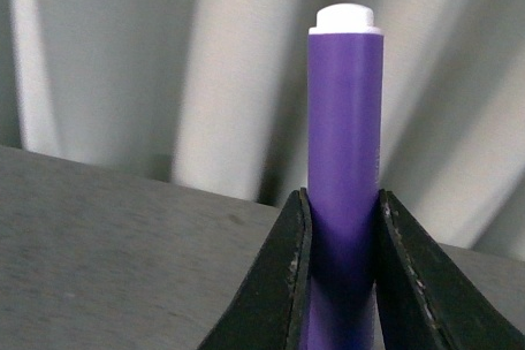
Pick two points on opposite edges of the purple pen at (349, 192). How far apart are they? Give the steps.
Real size ≈ 1.4 cm
Endpoints: (309, 192), (377, 193)
Size in pixels = √((377 − 309)² + (193 − 192)²) = 68 px
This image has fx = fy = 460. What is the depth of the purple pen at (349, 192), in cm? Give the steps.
Depth = focal length × real size / size in pixels = 460 × 1.4 / 68 = 9.5 cm
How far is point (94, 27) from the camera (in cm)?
36.9
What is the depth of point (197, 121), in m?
0.40
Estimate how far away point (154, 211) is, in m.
0.41
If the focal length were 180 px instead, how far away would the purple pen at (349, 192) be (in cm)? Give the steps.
Depth = focal length × real size / size in pixels = 180 × 1.4 / 68 = 3.7 cm
